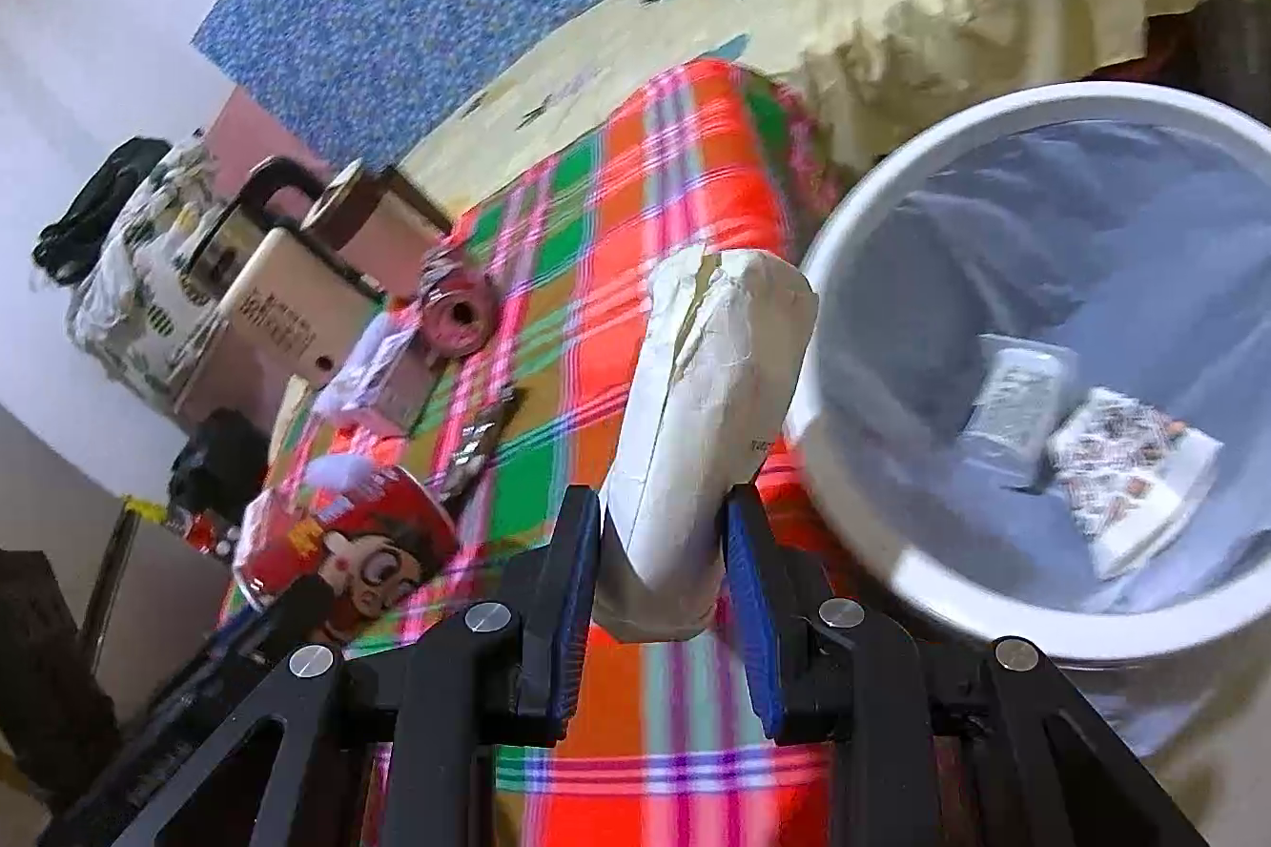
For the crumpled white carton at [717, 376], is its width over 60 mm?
No.
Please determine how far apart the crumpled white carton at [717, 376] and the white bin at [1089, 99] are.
0.230 m or so.
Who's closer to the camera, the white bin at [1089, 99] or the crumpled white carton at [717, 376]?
The crumpled white carton, I think.
